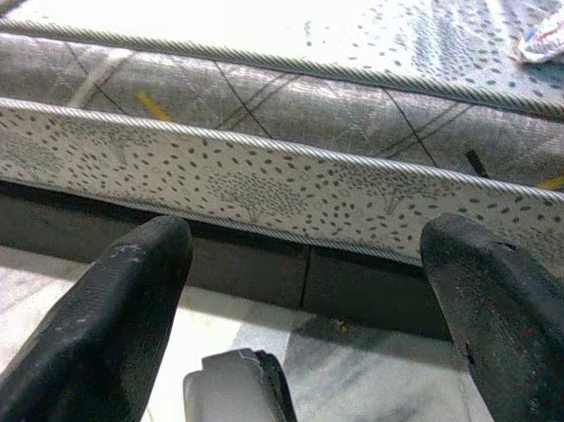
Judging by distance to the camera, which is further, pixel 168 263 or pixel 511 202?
pixel 511 202

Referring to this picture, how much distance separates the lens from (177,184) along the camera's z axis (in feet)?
1.34

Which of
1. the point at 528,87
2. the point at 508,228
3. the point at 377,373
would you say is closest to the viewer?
the point at 528,87

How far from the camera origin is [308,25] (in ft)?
1.15

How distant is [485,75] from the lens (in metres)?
0.31

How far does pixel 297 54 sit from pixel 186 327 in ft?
1.48

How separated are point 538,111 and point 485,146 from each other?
4.4cm

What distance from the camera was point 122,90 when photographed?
1.102 ft

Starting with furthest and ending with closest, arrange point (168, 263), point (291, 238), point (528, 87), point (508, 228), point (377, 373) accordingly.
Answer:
point (377, 373) → point (291, 238) → point (508, 228) → point (528, 87) → point (168, 263)

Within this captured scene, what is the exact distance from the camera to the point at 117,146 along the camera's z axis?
382 mm

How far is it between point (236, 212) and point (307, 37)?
0.20m

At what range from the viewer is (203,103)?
12.82 inches

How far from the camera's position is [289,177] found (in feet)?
1.17

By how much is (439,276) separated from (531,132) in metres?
0.26

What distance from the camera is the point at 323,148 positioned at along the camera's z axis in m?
0.32

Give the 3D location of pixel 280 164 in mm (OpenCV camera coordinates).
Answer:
(-1, -44, 346)

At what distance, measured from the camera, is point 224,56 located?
12.46 inches

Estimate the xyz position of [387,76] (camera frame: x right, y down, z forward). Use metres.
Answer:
(0.086, -0.110, 0.298)

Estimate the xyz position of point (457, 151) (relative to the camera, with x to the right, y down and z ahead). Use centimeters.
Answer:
(14.5, -4.9, 30.0)

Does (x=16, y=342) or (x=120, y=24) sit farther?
(x=16, y=342)

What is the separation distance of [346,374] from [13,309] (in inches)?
21.71

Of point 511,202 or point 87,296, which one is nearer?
point 87,296

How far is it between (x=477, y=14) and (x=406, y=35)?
0.10 metres
